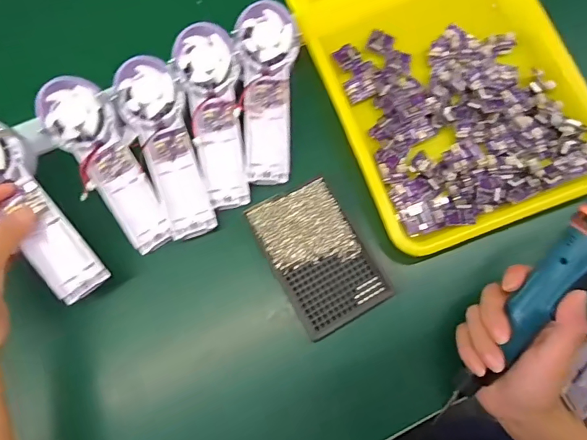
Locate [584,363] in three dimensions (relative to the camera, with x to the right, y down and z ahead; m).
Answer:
(0.690, 0.341, 1.019)

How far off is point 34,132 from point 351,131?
301mm

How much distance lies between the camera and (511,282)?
0.350 m

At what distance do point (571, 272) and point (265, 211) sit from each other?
10.15 inches

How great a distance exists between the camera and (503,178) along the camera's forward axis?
432mm

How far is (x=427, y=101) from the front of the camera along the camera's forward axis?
445 millimetres

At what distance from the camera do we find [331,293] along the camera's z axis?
0.412 meters

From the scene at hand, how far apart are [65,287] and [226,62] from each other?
0.255m

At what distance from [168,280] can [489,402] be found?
34.4cm

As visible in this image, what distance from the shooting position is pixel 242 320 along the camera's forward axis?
52.5 centimetres

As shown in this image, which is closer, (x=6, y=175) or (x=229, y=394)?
(x=6, y=175)

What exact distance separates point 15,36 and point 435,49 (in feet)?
2.588

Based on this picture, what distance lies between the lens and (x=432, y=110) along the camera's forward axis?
17.45 inches

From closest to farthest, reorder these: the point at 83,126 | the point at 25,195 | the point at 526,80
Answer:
the point at 25,195 → the point at 83,126 → the point at 526,80

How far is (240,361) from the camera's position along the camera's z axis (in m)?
0.519

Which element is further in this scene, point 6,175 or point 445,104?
point 445,104

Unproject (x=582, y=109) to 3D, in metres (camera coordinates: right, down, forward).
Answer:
(0.299, -0.114, 0.446)

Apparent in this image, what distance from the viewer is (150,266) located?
48.5 centimetres

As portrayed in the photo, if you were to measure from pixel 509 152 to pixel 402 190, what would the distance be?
116 mm

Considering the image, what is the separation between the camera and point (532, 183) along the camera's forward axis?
42.9 centimetres

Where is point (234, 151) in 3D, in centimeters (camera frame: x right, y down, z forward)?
(-5.8, -6.8, 43.9)

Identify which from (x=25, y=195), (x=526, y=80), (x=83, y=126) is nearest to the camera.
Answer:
(x=25, y=195)
